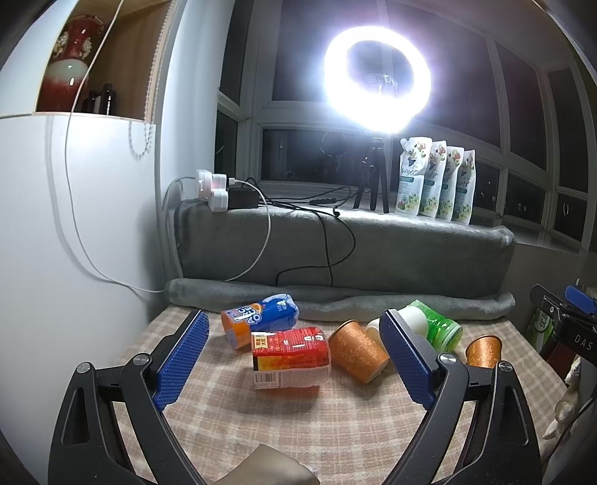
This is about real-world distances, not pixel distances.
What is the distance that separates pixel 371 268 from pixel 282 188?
82.1 centimetres

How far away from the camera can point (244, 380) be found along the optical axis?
28.2 cm

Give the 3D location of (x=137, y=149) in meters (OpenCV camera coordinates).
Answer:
(-0.309, -0.195, 0.345)

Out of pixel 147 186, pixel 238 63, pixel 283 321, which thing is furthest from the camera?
pixel 238 63

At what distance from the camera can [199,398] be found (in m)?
0.238

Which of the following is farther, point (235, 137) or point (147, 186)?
point (235, 137)

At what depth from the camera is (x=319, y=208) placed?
1.479ft

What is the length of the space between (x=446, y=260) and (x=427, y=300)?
9.8cm

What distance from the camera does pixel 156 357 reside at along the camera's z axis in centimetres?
7.1

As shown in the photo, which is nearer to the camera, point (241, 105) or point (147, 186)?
point (147, 186)

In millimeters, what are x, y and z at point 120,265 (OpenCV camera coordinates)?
(-329, 32, 344)

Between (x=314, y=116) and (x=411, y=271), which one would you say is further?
(x=314, y=116)

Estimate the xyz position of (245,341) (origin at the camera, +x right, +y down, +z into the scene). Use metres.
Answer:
(-0.075, 0.145, 0.328)

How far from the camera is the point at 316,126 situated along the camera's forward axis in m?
1.029

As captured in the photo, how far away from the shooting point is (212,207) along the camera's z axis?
420mm

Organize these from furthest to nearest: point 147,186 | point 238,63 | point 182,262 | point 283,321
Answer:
point 238,63, point 182,262, point 147,186, point 283,321

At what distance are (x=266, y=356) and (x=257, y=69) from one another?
126.2 cm

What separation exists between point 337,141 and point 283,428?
1.185 meters

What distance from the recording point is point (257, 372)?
237 mm

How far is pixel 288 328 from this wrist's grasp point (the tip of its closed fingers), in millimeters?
262

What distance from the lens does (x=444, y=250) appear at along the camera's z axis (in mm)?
413

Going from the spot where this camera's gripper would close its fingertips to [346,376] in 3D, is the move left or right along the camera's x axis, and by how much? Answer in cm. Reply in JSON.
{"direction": "right", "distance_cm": 7.9}

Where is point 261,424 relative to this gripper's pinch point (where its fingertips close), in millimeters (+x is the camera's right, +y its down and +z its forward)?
(-40, 178, 85)

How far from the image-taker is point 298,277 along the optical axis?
460 millimetres

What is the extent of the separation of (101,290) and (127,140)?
0.277m

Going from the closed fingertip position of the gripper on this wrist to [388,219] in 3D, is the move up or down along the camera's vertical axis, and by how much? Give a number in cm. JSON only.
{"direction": "up", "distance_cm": 9.1}

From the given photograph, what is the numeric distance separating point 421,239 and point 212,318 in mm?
441
